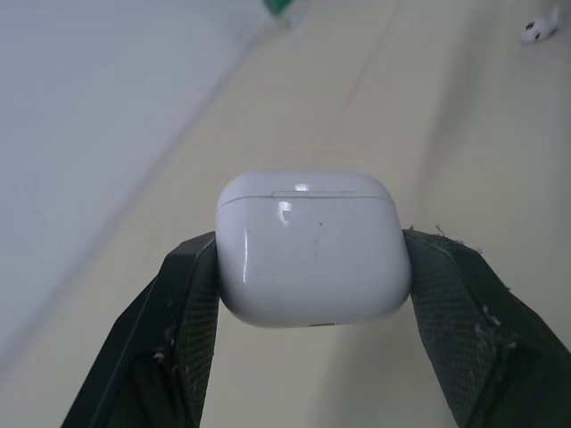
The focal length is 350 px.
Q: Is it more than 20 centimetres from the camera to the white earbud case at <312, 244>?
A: No.
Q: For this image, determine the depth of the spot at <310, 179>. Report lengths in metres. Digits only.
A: 0.097
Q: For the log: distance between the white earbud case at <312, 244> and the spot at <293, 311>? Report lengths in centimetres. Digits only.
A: 1.7
